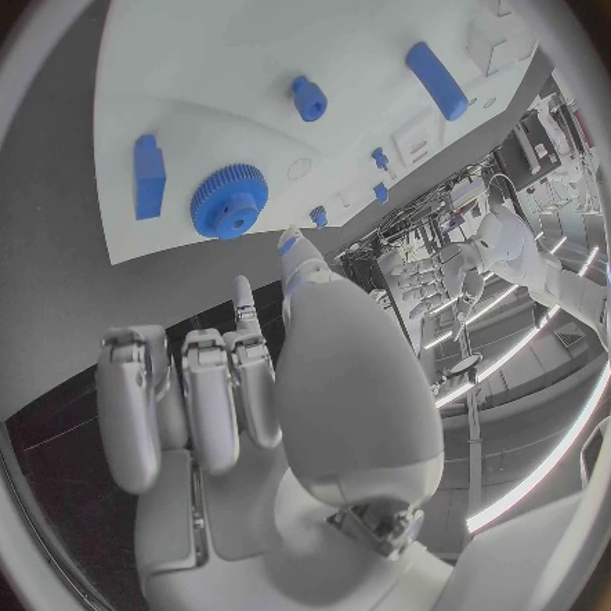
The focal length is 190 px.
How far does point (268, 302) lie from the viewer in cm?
90.8

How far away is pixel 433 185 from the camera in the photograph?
48.7cm

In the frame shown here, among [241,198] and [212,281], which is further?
[212,281]

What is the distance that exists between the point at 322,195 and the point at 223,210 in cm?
14.2

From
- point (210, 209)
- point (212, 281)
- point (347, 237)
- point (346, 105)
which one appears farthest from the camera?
point (347, 237)

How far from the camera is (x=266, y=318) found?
34.89 inches

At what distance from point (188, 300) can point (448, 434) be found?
3.916 meters

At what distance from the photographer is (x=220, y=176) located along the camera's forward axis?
0.099 m

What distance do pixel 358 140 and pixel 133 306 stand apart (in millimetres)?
291

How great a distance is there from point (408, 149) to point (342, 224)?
21.3 cm

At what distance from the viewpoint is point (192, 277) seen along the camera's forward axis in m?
0.223

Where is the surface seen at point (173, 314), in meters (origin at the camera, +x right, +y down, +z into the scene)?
(-0.245, 0.013, 0.293)

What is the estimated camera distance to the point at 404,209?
57.4 centimetres

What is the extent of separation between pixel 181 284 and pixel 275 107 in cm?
22.0

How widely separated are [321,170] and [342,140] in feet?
0.145

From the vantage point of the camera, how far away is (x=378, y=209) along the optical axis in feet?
1.449

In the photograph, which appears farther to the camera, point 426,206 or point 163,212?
point 426,206

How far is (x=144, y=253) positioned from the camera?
114 millimetres

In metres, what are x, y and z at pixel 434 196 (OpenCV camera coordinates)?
(0.484, -0.323, 0.558)

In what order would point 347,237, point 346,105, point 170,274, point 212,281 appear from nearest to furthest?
point 346,105
point 170,274
point 212,281
point 347,237

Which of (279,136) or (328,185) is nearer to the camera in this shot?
(279,136)

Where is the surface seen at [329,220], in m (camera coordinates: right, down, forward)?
(0.044, -0.121, 0.319)

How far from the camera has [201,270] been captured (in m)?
0.219
